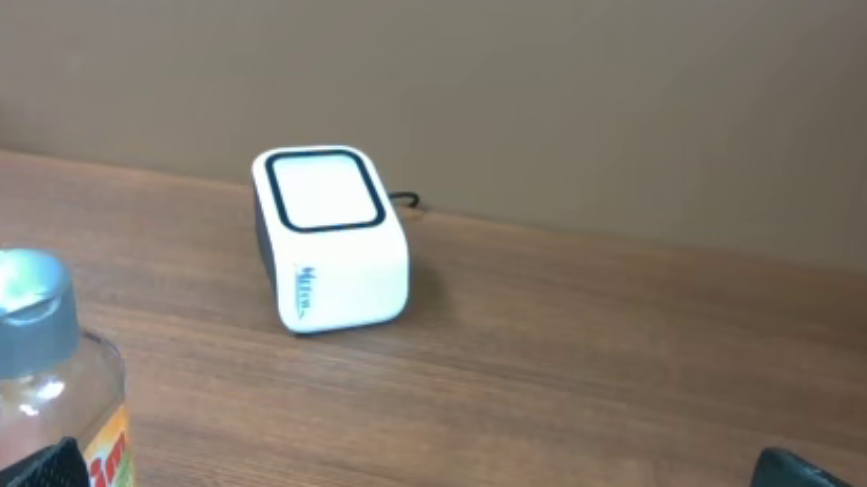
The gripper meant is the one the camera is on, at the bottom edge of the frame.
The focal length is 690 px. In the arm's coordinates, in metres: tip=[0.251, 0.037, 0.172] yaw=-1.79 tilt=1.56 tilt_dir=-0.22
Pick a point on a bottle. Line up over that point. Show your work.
Bottle: pixel (32, 393)
Where the gripper would land: below the picture
Offset right in the picture ≈ -0.101 m
Offset up in the picture ≈ 0.077 m
Picture right, in the arm's axes = (cos(yaw), sin(yaw)) = (cos(-1.79), sin(-1.79)) = (-0.217, -0.976)
Picture up, in the arm's axes = (-sin(yaw), cos(yaw)) = (0.976, -0.217)
Move = offset right × picture right + offset up × picture up = -0.101 × (-0.217, -0.976) + 0.077 × (0.976, -0.217) = (0.097, 0.082) m
Goal = tip + move = (0.251, 0.037) + (0.097, 0.082) = (0.348, 0.119) m
Distance to move = √(0.097² + 0.082²) = 0.127 m
Already lined up (within 0.02 m)? 0.127 ≥ 0.02, so no
